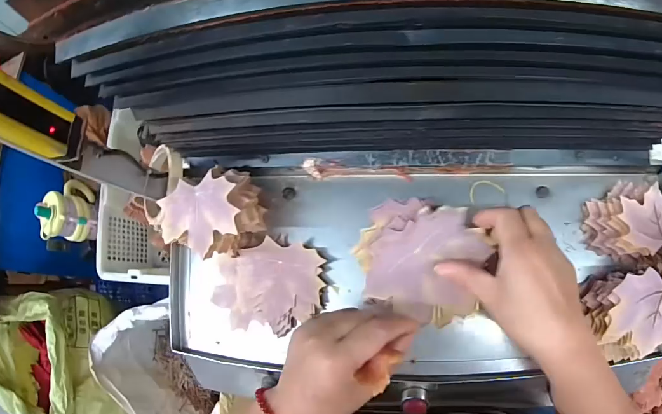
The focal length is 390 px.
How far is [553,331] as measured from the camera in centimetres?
23.1

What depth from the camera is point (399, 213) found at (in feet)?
1.079

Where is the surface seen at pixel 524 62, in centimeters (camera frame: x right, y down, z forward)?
(11.0, -8.5, 19.7)

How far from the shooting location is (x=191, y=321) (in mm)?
408

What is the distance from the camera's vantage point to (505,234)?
268 millimetres

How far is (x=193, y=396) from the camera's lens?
68.2 cm

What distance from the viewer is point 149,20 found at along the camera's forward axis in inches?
7.75

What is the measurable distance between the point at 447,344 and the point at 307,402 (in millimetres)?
145

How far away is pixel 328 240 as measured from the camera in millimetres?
385

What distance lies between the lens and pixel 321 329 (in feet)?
0.922

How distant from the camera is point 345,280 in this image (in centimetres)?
37.0

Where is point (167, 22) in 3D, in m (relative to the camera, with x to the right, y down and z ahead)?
(-0.103, -0.102, 0.198)

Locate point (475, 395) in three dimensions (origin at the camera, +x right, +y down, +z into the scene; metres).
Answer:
(0.135, 0.195, 0.344)
